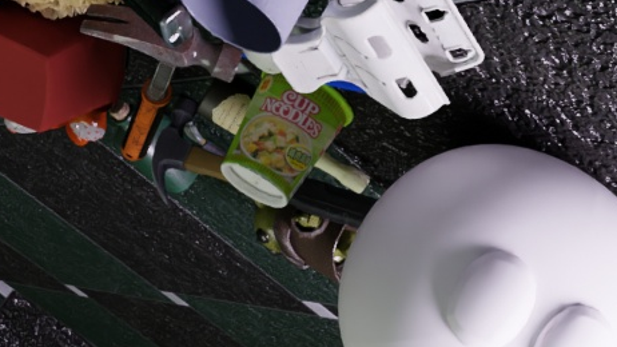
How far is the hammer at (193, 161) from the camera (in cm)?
126.7
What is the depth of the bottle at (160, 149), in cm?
141.5
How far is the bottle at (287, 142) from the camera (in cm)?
122.4
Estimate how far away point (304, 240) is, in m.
1.35
